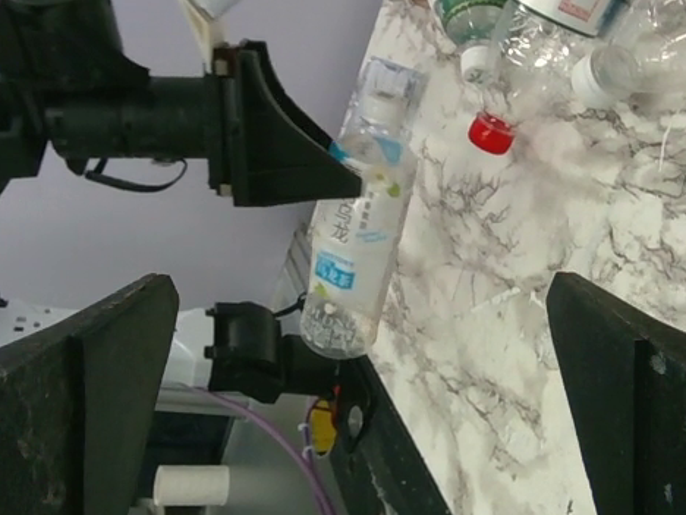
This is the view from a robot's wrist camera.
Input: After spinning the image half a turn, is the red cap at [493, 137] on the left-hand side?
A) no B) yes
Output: B
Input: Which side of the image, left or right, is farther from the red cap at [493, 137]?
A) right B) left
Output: B
